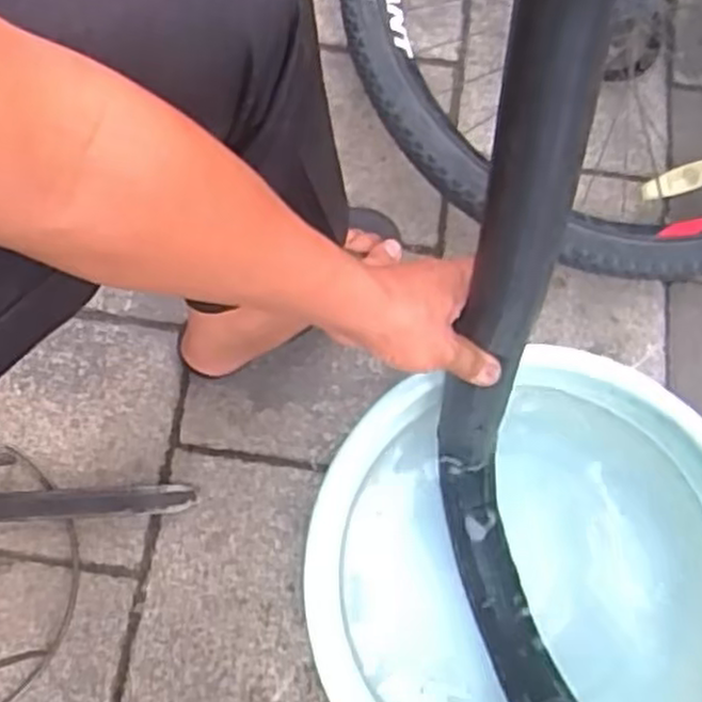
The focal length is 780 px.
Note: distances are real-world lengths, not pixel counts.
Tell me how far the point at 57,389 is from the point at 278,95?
501mm

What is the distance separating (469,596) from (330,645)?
158mm

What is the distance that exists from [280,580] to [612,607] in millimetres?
306

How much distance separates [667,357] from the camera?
0.851 m

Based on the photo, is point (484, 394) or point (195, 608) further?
point (195, 608)

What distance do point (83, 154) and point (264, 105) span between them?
0.488ft

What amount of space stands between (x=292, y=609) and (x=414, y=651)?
0.119 m

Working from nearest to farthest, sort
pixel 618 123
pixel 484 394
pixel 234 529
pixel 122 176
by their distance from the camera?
pixel 122 176 → pixel 484 394 → pixel 234 529 → pixel 618 123

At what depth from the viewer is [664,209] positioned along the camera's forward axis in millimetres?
872

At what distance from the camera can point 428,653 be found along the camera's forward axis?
0.751m

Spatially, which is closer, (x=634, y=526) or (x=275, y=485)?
(x=634, y=526)

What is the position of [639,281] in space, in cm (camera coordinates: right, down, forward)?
(31.2, -7.7, 85.6)

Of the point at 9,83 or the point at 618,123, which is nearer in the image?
the point at 9,83

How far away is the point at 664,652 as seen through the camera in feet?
2.313

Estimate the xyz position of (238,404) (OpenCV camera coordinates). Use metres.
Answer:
(-0.117, 0.054, 0.819)

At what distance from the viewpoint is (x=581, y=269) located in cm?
81.7

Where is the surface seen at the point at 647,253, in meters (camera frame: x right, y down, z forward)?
(0.305, -0.102, 0.814)

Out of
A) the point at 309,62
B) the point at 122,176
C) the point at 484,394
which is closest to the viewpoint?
the point at 122,176

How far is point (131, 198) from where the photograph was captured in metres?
0.339

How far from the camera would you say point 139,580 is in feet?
2.557

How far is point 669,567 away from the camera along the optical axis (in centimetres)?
71.3

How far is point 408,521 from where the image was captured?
0.781 meters

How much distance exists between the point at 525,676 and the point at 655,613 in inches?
5.16
